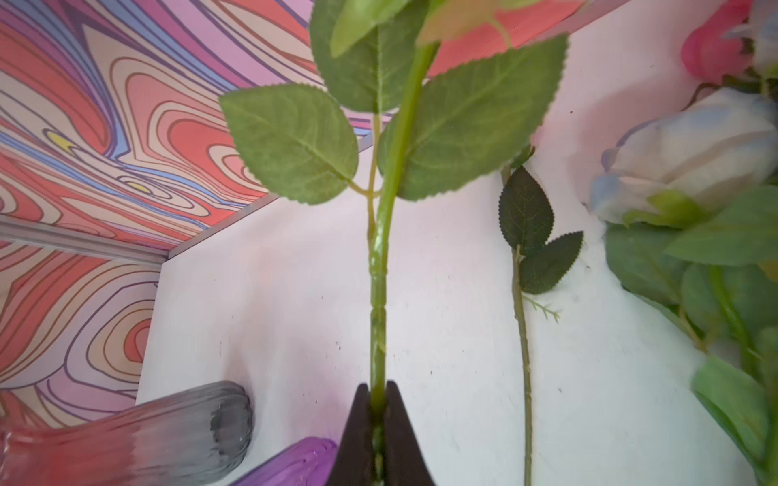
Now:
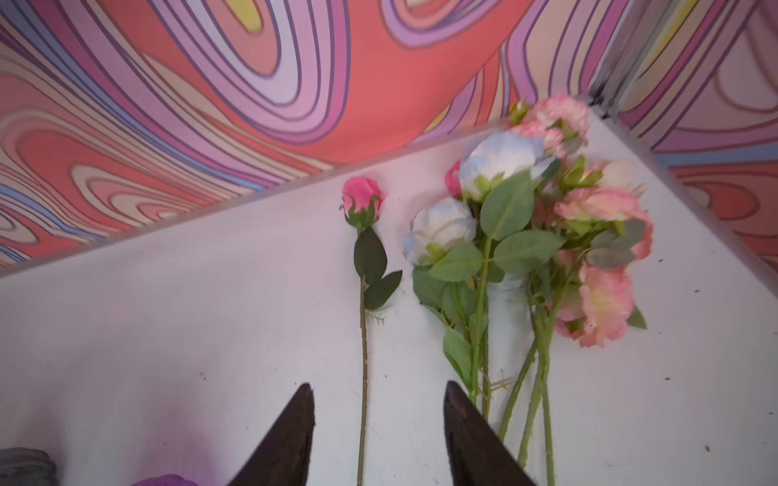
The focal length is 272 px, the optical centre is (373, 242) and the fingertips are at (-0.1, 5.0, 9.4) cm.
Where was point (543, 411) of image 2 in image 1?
out of view
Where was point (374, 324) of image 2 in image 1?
[537, 315]
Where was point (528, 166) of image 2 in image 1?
out of view
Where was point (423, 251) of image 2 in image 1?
[637, 203]
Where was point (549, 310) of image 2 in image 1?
out of view
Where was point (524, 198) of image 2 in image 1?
out of view
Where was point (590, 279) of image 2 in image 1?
out of view
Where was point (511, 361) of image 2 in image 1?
out of view
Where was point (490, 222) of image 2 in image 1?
out of view
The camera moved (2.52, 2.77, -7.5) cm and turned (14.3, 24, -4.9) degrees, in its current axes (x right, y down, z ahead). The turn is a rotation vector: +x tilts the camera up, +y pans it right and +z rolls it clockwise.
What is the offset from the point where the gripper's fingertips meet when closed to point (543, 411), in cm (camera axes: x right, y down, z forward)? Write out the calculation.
Same point in image 1: out of view, so can't triangulate
Estimated depth: about 22.1 cm
Right of the camera: about 13.9 cm
Down from the camera: about 12.9 cm
From the fingertips = (right, down, depth) - fingertips = (13.9, 12.9, 22.1) - (-0.1, 5.0, 9.4) = (14.0, 7.9, 12.7) cm
Between the fingers? no
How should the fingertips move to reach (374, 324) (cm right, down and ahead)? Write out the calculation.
Same point in image 1: (537, 315)
Lens distortion: small
Without the rotation = (537, 315) rotated by (-14.3, -24, 4.9) degrees = (406, 387)
Parallax in y = 387 - 324 = 63 px
Pixels from centre = 387 - 242 = 145 px
Depth = (focal length * move down - pixels from centre * move ahead) / parallax = (272 * 2.77 - 145 * (-7.5)) / 63 = (753.44 - (-1087.5)) / 63 = 1840.94 / 63 = 29.2 cm
Right of the camera: about 0.1 cm
Down from the camera: about 8.3 cm
From the fingertips = (right, down, depth) - fingertips = (0.1, 8.3, 29.2) - (-0.1, 5.0, 9.4) = (0.2, 3.3, 19.8) cm
Between the fingers? no
